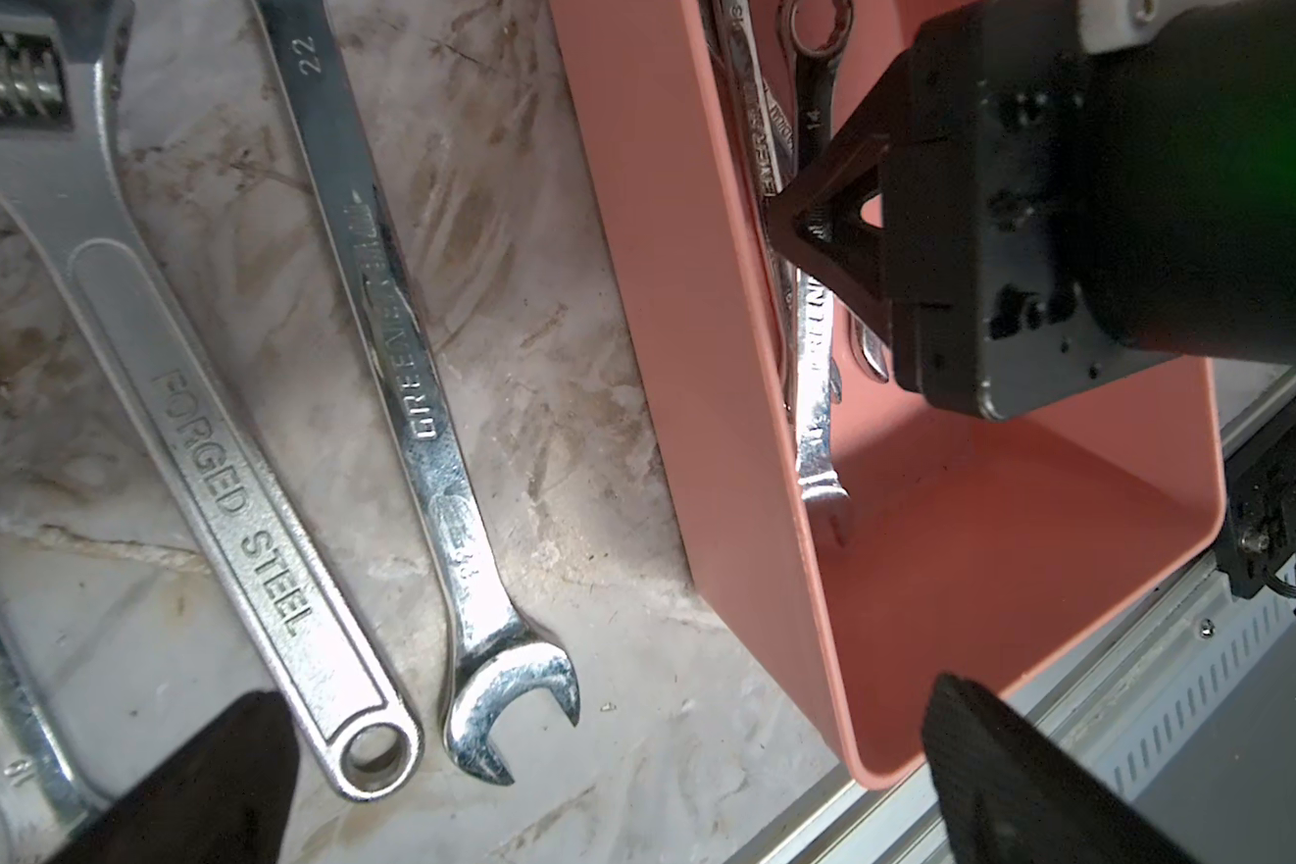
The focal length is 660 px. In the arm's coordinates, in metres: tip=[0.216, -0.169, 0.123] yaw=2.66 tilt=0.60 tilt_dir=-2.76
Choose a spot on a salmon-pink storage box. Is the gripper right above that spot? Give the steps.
Salmon-pink storage box: pixel (1024, 524)
Going straight down, the gripper lands at: (463, 519)
Offset right in the image ≈ 0.184 m
Offset up in the image ≈ -0.012 m
Image right, in the arm's axes = (cos(yaw), sin(yaw)) = (cos(2.66), sin(2.66)) = (-0.886, 0.463)
Image up, in the arm's axes = (-sin(yaw), cos(yaw)) = (-0.463, -0.886)
Move = offset right × image right + offset up × image up = 0.184 × (-0.886, 0.463) + (-0.012) × (-0.463, -0.886) = (-0.157, 0.096) m
Target = tip + move = (0.216, -0.169) + (-0.157, 0.096) = (0.059, -0.073) m
Length of the move = √((-0.157)² + 0.096²) = 0.184 m
Lined up (within 0.02 m)? 0.184 ≥ 0.02, so no
